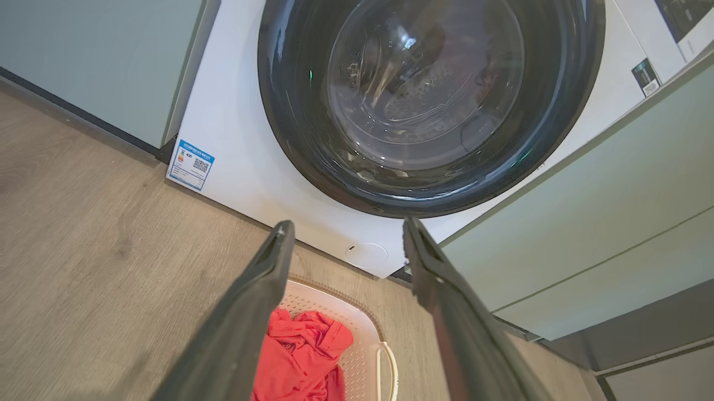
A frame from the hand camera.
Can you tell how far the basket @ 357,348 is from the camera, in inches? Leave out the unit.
20.5
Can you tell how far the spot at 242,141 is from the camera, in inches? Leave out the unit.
19.4
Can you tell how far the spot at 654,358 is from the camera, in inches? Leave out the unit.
44.0
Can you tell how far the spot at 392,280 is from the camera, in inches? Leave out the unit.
32.9
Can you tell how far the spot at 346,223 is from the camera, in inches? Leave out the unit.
24.3
